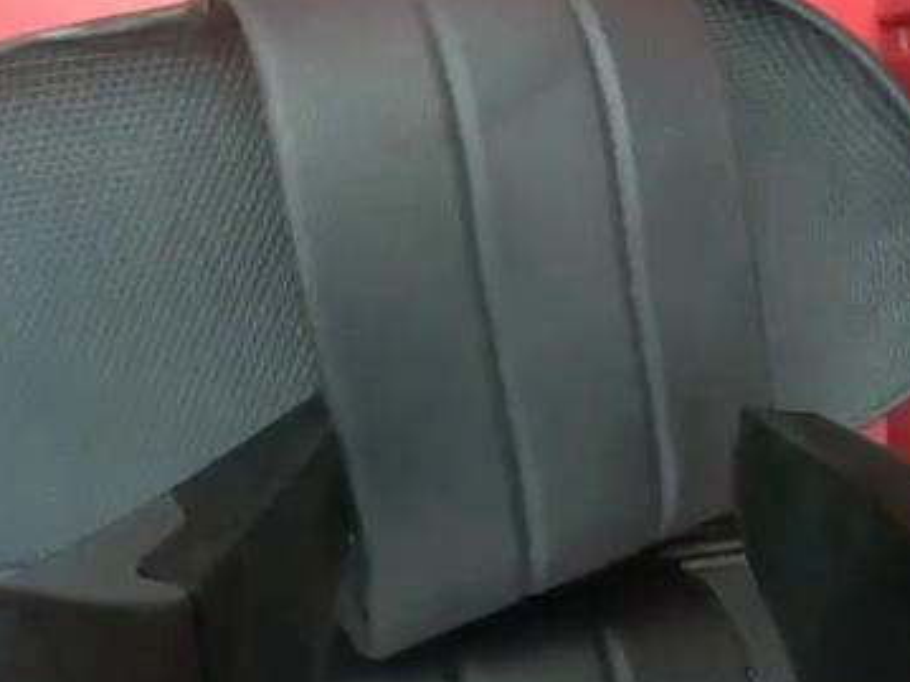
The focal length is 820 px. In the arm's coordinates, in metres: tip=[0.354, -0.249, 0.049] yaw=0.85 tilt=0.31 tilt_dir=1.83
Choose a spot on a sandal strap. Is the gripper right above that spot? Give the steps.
Sandal strap: at (525, 272)
Going straight down, the gripper lands at: (541, 414)
Gap right in the picture ≈ -0.004 m
Gap up in the picture ≈ 0.020 m
Picture right, in the arm's axes = (cos(yaw), sin(yaw)) = (cos(0.85), sin(0.85)) = (0.660, 0.751)
Picture up, in the arm's axes = (-sin(yaw), cos(yaw)) = (-0.751, 0.660)
Move = gap right * picture right + gap up * picture up = -0.004 * (0.660, 0.751) + 0.020 * (-0.751, 0.660) = (-0.018, 0.010) m
New position = tip + move = (0.354, -0.249) + (-0.018, 0.010) = (0.336, -0.239) m
Distance to move = sqrt((-0.018)^2 + 0.010^2) = 0.021 m
Lined up (within 0.02 m)? 0.021 >= 0.02, so no
